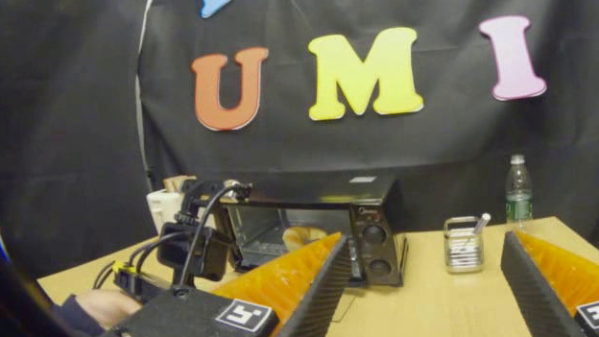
**How far apart are the spot at (460, 127) and the spot at (538, 173) in real space, point to point (centimeters)?**
29.1

**whats closer to the camera the spot at (271, 104) or the spot at (486, 36)**
spot at (486, 36)

**In this picture, how far from the camera is the spot at (538, 173) (centimeters)?**
69.4

